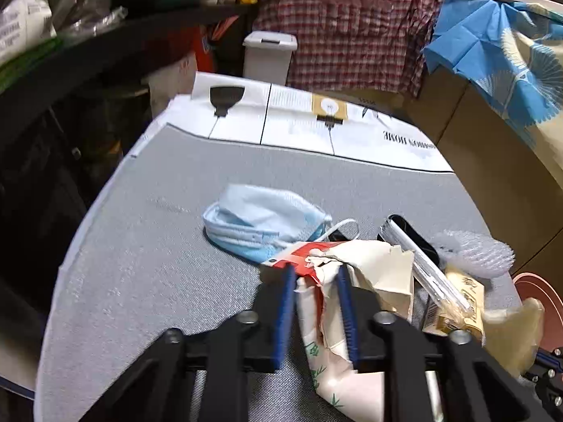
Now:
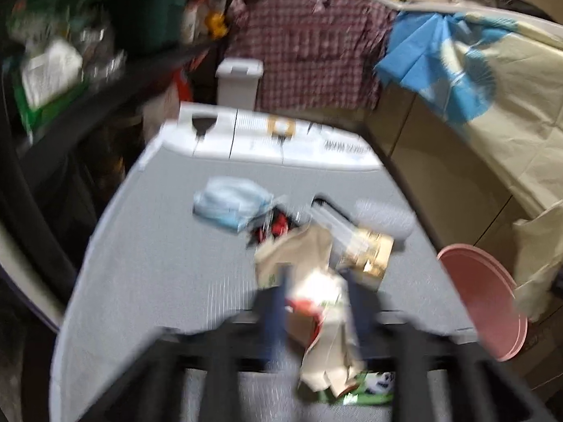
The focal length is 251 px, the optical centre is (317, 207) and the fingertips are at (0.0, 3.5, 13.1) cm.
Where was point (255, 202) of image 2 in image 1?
[302, 223]
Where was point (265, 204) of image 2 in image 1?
[319, 227]
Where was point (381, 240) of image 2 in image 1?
[477, 288]
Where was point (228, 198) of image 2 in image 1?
[262, 214]
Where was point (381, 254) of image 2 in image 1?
[478, 309]
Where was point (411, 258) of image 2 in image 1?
[499, 305]
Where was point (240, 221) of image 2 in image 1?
[279, 253]
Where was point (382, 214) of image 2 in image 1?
[485, 253]
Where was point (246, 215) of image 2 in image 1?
[290, 243]
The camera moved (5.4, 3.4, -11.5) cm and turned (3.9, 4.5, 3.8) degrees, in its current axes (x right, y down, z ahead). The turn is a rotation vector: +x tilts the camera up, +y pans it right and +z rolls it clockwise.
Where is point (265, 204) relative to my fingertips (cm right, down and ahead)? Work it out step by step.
In image 1: (319, 227)
Lens distortion: small
With the camera's turn undone = (319, 227) rotated by (-3.9, -4.5, -3.8) degrees = (301, 245)
Disparity in y = 245 - 204 = 41 px
Pixels from centre = 245 - 207 = 38 px
Depth = (focal length * move down - pixels from centre * move ahead) / disparity = (251 * 3.4 - 38 * (-11.5)) / 41 = (853.4 - (-437)) / 41 = 1290.4 / 41 = 31.5 cm
Right of the camera = (x - centre x) * depth / focal length = (265 - 317) * 31.5 / 251 = -6.5 cm
Down from the camera = (y - centre y) * depth / focal length = (204 - 207) * 31.5 / 251 = -0.4 cm
Offset = (right, down, depth) - fingertips = (-6.5, -0.4, 31.5) - (0.0, 3.5, 13.1) = (-6.5, -3.9, 18.4) cm
Would the fingertips close on that exact spot? no
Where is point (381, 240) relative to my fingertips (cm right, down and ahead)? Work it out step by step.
In image 1: (477, 288)
Lens distortion: too large to triangulate
Depth by eye ~ 30.7 cm
Right of the camera ~ 8.1 cm
Down from the camera ~ 4.2 cm
Offset = (right, down, depth) - fingertips = (8.1, 4.2, 30.7) - (0.0, 3.5, 13.1) = (8.1, 0.7, 17.6) cm
Would the fingertips close on that exact spot? no
